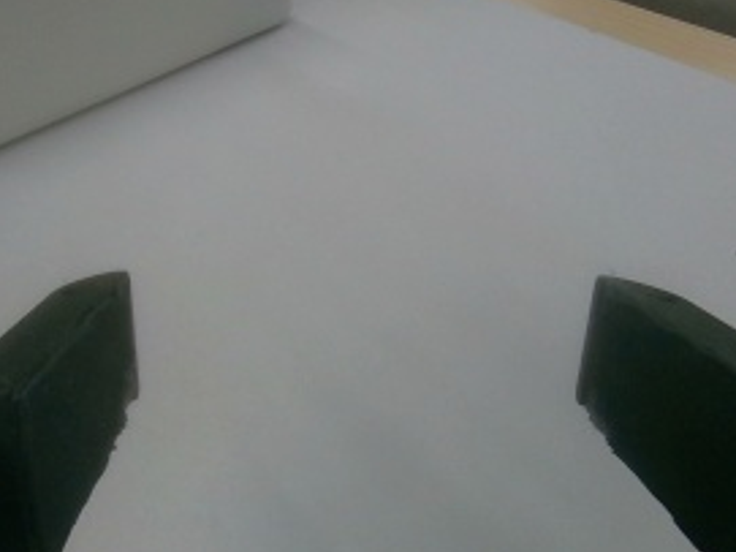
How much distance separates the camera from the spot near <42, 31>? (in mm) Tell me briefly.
That's 289 millimetres.
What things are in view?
Two dark gripper fingers, a white surface, a pale box-like object, a light wood-coloured strip and a dark area in the corner.
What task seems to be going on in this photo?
The open gripper is held over a bare patch of white surface with nothing between its fingers, so no particular task is clear.
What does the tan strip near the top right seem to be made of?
It looks like light-coloured wood.
